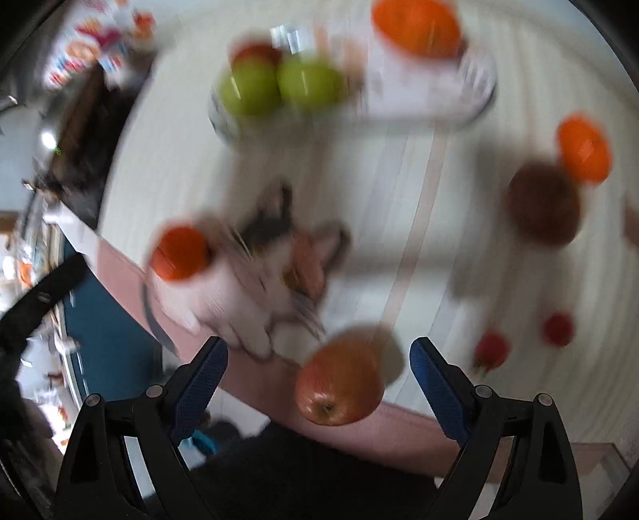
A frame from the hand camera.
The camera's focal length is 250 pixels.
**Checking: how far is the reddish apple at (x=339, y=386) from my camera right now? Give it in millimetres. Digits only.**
162

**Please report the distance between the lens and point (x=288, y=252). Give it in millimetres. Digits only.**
235

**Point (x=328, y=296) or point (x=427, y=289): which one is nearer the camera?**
point (x=427, y=289)

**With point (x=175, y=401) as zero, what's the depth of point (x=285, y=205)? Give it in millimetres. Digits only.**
172

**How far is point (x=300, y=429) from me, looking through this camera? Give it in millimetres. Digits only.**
241

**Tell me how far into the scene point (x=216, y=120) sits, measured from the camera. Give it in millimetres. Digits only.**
253

